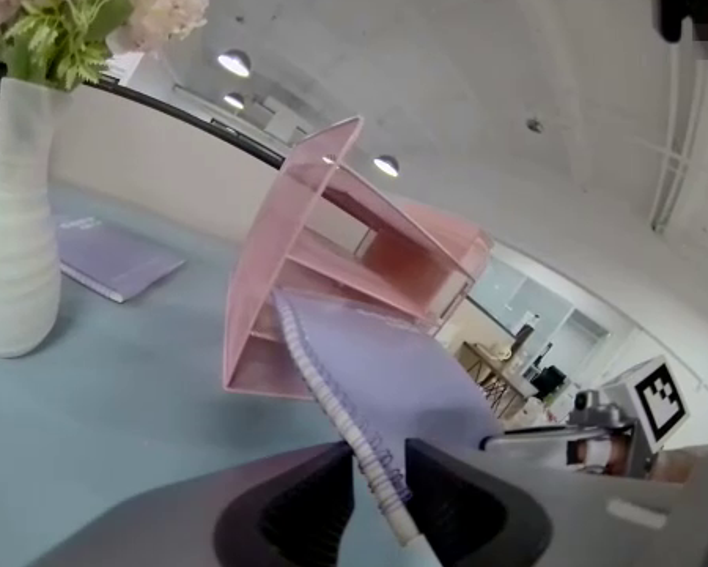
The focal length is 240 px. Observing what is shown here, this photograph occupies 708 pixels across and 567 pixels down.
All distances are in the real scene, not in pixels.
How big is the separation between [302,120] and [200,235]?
6.386 metres

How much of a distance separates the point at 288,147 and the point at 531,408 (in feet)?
24.992

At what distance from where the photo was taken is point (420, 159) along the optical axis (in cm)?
480.9

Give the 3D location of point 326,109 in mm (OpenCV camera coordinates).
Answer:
(-663, -4025, 5013)

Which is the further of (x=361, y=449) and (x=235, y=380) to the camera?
(x=235, y=380)

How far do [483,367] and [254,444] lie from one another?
181.5cm

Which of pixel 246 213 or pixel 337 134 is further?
pixel 246 213

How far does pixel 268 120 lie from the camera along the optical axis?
210.77 inches

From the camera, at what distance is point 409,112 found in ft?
12.676

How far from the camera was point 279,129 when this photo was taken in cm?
541.0

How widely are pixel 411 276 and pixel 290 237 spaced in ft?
0.911

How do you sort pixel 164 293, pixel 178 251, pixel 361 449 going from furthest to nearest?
pixel 178 251 > pixel 164 293 > pixel 361 449

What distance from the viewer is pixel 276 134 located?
5454mm

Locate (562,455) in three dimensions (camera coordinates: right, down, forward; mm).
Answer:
(150, 117, 104)

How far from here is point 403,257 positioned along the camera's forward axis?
43.3cm

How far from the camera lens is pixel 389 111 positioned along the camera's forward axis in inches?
161.30

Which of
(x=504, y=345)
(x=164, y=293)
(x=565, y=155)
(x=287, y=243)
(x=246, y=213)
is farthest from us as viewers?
(x=565, y=155)

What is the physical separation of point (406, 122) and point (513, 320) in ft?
14.709

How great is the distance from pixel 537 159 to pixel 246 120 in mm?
6272

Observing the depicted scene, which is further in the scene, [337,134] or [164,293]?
[164,293]

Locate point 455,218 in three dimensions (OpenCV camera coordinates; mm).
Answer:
(173, -118, 392)

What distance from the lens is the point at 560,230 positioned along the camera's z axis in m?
2.743

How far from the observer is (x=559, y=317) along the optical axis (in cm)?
373.4
